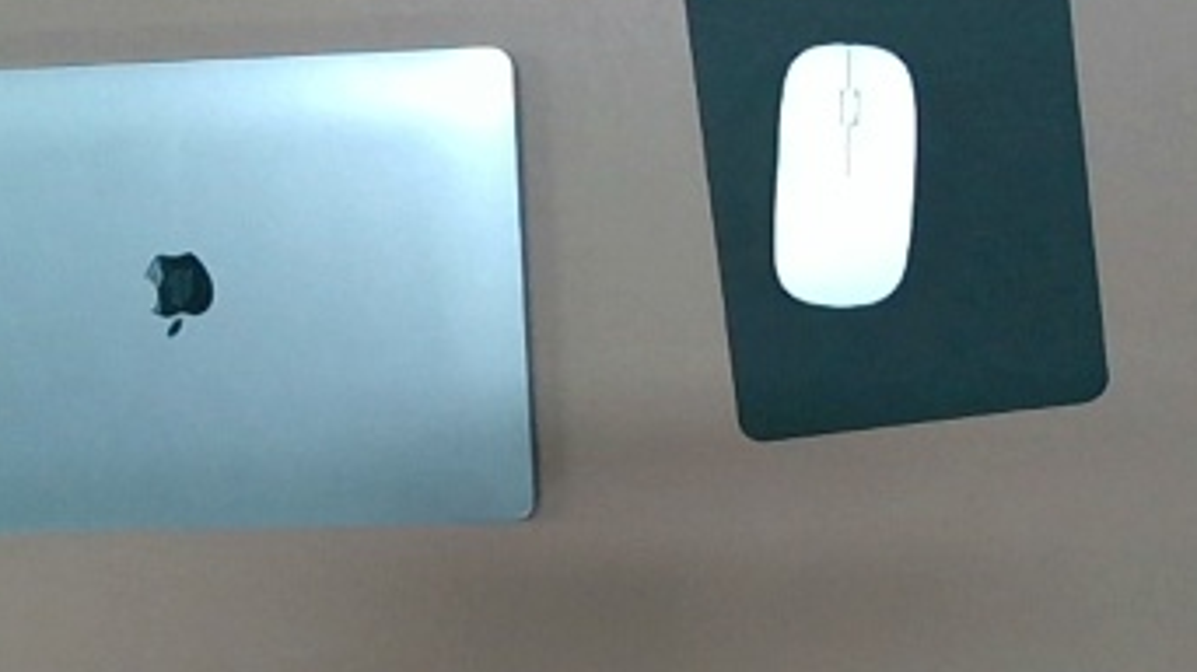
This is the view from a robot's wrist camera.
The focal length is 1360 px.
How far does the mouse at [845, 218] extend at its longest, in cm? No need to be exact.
11
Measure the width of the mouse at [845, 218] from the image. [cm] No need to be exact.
6
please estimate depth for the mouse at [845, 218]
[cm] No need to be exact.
59
